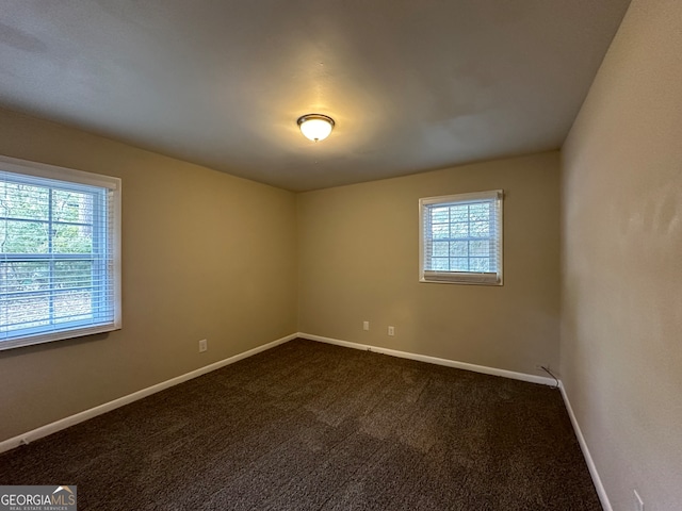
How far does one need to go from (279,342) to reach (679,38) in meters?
4.52

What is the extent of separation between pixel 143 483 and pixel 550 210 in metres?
3.98

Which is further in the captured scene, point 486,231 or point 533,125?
point 486,231

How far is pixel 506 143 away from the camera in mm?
2744

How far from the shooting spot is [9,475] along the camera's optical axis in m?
1.80

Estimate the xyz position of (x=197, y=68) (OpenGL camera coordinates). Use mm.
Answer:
(-798, 1041, -1628)

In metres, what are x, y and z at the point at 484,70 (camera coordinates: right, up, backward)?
(0.82, 1.05, -1.67)

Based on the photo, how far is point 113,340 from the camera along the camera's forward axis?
8.60 ft

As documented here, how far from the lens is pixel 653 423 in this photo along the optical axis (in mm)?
1072

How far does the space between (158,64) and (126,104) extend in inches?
24.8

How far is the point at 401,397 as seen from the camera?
9.18ft

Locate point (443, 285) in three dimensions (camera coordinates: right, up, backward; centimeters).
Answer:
(126, -37, -357)

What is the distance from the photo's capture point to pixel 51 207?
90.3 inches

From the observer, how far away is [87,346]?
97.0 inches

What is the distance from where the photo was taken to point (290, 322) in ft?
15.4

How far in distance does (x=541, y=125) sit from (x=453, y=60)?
1287 millimetres

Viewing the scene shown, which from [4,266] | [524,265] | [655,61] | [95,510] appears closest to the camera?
[655,61]

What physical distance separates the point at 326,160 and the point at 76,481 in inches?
125

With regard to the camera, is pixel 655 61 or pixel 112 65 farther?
pixel 112 65

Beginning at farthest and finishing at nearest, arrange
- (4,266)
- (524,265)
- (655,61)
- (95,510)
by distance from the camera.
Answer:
1. (524,265)
2. (4,266)
3. (95,510)
4. (655,61)

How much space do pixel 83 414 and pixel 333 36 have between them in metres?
3.30

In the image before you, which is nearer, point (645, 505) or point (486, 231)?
point (645, 505)

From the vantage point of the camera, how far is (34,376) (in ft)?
7.18
